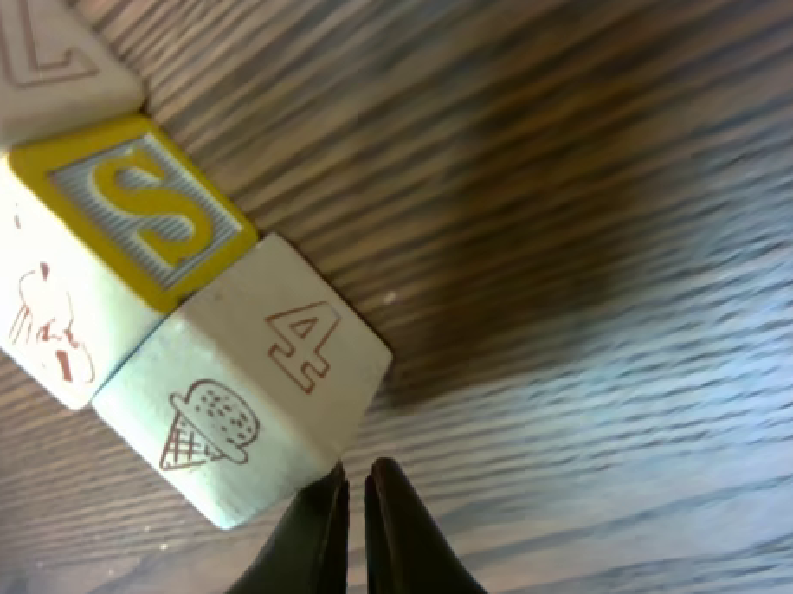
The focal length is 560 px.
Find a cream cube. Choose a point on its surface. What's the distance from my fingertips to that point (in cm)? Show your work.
Where the fingertips would meet: pixel (352, 487), depth ~ 9.5 cm
Cream cube: pixel (238, 397), depth ~ 7.9 cm
Forward = object depth - fingertip depth = 7.9 - 9.5 = -1.6 cm
Right of the fingertips ~ -1.6 cm
Down from the fingertips ~ -1.9 cm
Total distance = sqrt(forward**2 + right**2 + down**2) = sqrt((-1.6)**2 + (-1.6)**2 + (-1.9)**2) = 3.0 cm
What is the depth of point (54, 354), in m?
0.086
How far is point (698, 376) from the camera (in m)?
0.086
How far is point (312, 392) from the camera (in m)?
0.084
